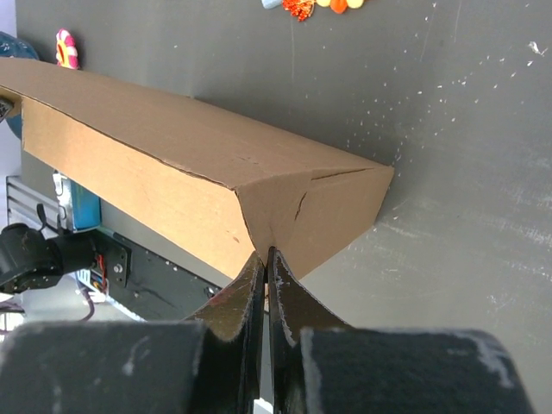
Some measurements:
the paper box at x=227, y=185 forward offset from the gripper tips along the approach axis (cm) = 1.6
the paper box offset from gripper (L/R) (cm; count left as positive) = 1.6
